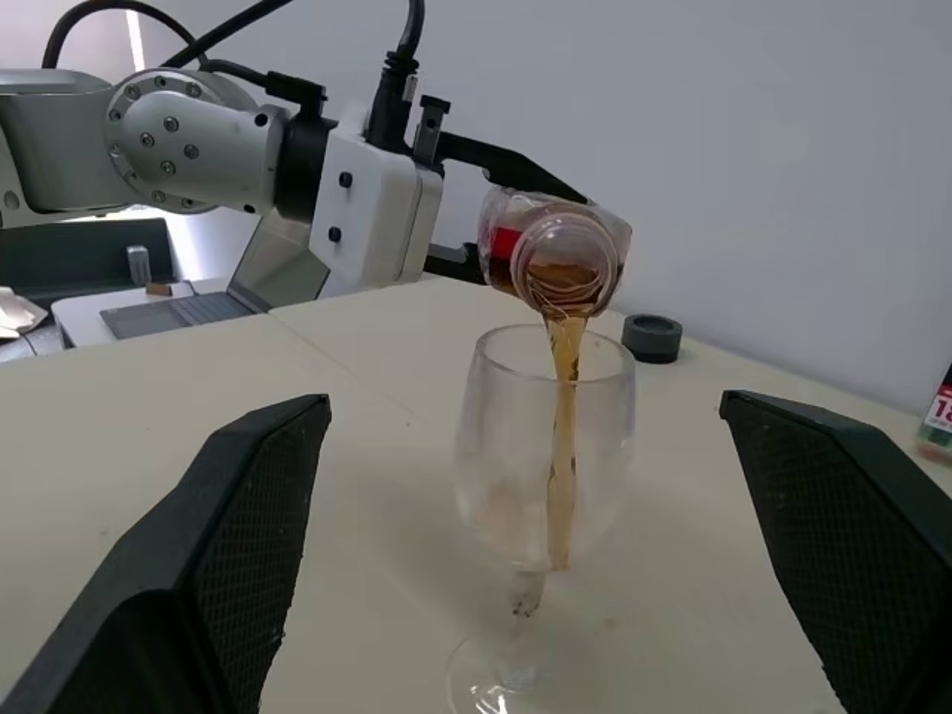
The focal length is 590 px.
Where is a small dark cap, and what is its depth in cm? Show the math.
Position in the image: (652, 336)
Edges: (622, 334), (680, 343)
Size in pixels = √((680 - 622)² + (343 - 334)²) = 59 px
Actual size ≈ 6.4 cm
Distance = focal length × actual size / size in pixels = 590 × 6.4 / 59 = 64.0 cm
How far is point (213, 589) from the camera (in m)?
0.060
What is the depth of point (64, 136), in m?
0.237
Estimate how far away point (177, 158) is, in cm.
24.5
